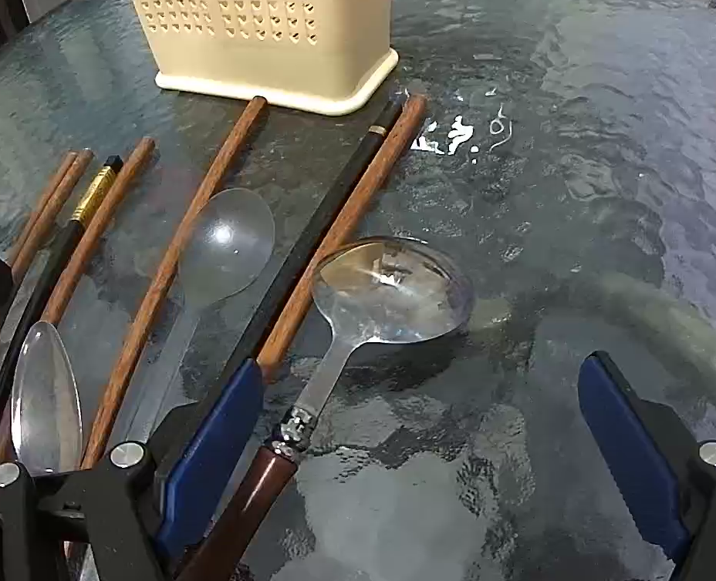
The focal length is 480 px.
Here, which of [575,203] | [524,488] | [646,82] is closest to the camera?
[524,488]

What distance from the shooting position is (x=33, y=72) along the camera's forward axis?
29.4 centimetres

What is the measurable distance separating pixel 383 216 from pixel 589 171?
87 millimetres

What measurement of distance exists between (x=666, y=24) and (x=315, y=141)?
0.897 ft

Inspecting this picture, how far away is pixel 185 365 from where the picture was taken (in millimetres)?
142

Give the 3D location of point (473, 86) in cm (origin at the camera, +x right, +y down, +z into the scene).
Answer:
(5.5, -9.8, 20.9)

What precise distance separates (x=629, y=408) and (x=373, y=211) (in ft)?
0.371

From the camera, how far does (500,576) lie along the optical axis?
3.96 inches

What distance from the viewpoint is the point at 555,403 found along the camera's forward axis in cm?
12.4

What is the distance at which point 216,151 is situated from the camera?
0.199m

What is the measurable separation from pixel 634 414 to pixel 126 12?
0.452 metres

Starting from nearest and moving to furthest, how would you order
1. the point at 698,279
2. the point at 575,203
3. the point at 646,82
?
the point at 698,279
the point at 575,203
the point at 646,82

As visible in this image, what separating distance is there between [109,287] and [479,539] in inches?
5.87

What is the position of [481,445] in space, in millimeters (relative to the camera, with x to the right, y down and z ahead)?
(32, 43, 121)

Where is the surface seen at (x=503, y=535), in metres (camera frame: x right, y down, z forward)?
(0.035, 0.064, 0.107)

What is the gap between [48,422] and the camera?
0.382 feet

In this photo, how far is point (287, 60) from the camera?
190mm

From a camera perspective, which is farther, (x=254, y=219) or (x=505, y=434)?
(x=254, y=219)

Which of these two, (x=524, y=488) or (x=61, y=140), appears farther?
(x=61, y=140)

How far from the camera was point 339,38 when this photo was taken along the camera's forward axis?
17.3 centimetres

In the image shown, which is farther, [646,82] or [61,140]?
[61,140]

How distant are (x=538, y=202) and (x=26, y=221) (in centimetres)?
23.2

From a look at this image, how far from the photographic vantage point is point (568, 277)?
0.146m
